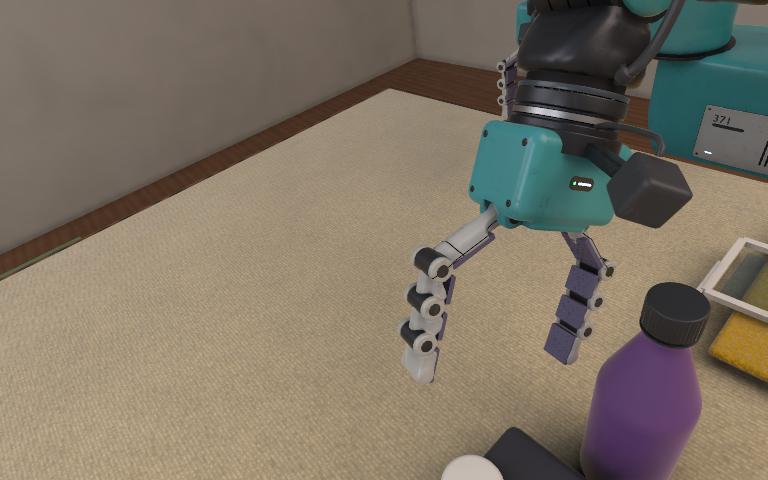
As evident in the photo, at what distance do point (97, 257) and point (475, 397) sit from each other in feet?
1.989

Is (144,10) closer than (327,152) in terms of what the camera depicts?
No

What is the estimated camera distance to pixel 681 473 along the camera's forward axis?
0.354 meters

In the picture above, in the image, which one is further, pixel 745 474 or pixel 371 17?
pixel 371 17

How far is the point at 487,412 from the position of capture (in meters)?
0.416

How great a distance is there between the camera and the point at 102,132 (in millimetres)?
2269

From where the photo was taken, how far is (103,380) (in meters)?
0.515

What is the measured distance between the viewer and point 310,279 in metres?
0.594

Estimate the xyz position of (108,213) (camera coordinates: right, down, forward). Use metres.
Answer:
(-1.386, -0.133, 2.328)

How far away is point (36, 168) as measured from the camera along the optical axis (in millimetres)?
2145

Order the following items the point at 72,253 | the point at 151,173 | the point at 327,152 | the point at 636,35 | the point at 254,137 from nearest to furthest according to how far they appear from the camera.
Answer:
the point at 636,35, the point at 72,253, the point at 327,152, the point at 151,173, the point at 254,137

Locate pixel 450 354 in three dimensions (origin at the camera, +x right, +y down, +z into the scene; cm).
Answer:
(6.8, 11.7, 47.1)

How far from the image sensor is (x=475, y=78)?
9.745ft

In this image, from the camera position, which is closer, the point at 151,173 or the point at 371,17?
the point at 151,173

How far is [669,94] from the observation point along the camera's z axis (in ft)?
2.841

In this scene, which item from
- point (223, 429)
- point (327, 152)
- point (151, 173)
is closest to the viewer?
point (223, 429)

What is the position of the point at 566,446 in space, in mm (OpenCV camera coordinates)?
(151, 171, 382)

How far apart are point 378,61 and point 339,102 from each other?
1.601ft

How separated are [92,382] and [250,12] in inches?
97.64

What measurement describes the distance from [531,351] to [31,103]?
243.1 centimetres

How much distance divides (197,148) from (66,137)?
62.1 centimetres

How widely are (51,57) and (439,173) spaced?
2.124 m

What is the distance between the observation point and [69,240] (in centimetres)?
218.2
